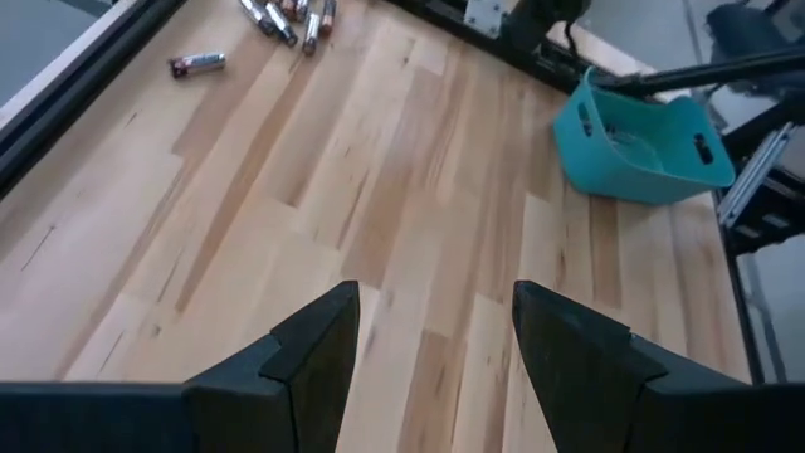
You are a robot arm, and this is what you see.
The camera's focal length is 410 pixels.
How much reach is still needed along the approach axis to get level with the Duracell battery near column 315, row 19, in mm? 403 mm.
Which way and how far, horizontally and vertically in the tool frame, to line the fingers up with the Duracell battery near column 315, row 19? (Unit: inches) Left 4.4 in, up 4.8 in.
